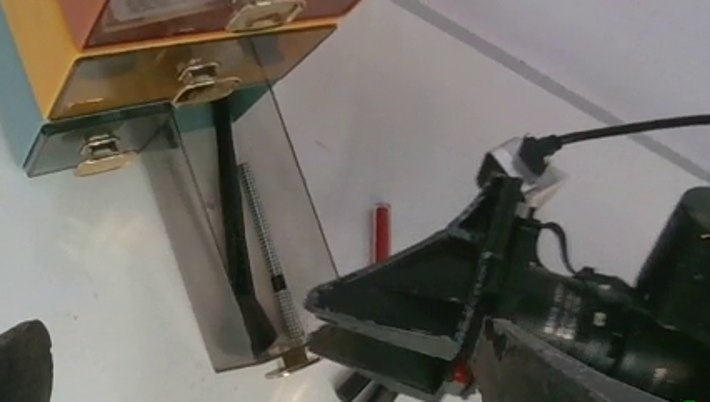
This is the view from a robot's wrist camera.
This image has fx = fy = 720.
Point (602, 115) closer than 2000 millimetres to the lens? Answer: yes
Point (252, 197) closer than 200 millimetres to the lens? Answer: no
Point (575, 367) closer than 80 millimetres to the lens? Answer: no
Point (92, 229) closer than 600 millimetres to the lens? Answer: yes
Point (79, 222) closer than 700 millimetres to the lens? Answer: yes
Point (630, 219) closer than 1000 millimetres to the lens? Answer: yes
